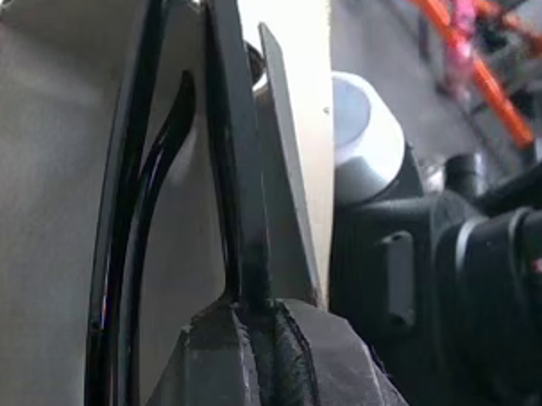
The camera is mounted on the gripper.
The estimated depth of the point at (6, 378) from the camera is 10.3 centimeters.
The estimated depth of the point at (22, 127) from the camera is 12.4 centimeters.
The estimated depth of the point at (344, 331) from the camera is 8.2 centimeters.
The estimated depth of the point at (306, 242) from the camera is 11.3 centimeters.
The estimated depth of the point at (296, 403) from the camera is 7.0 centimeters.
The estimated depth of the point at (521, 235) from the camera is 31.0 centimeters.
